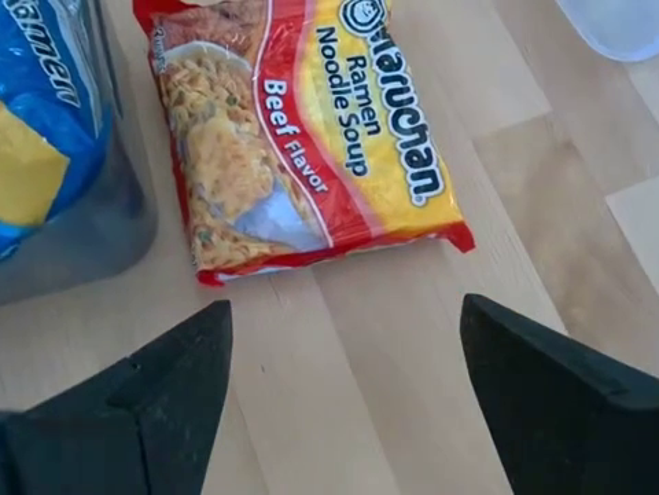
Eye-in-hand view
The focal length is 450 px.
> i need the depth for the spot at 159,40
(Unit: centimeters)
18.1 centimeters.
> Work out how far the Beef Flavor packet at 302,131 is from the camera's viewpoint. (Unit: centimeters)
17.6 centimeters.
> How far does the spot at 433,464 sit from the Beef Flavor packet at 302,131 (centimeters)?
14.0 centimeters.
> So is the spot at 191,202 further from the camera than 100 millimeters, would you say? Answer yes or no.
Yes.
